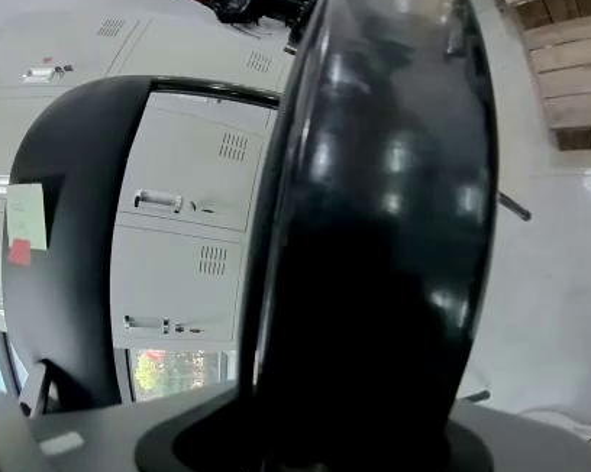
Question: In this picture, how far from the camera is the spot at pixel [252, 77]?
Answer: 57cm

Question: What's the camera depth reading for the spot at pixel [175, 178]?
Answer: 49cm

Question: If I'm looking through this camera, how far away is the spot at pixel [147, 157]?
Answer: 46cm

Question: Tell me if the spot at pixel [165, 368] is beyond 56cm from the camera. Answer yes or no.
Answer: yes

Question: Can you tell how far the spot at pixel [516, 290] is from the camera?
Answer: 59cm

